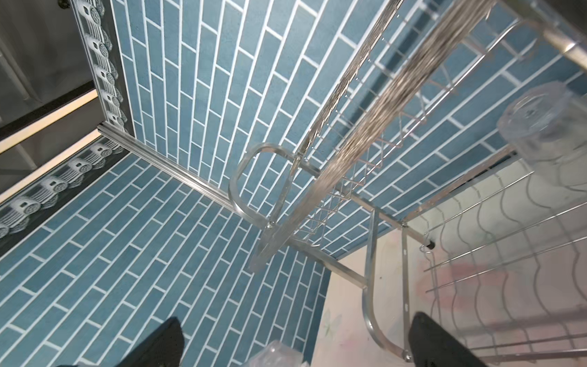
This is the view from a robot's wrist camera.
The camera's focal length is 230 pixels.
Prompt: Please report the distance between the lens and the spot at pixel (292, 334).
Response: 0.728 m.

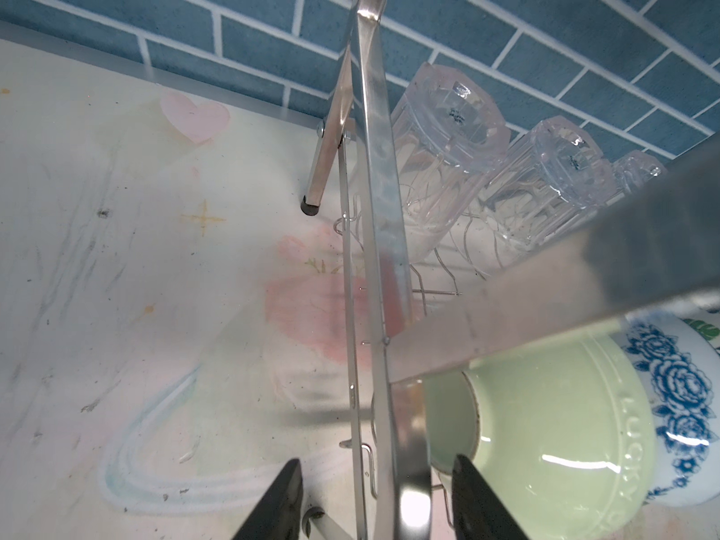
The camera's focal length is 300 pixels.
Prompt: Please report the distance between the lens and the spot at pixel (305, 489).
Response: 0.194 m.

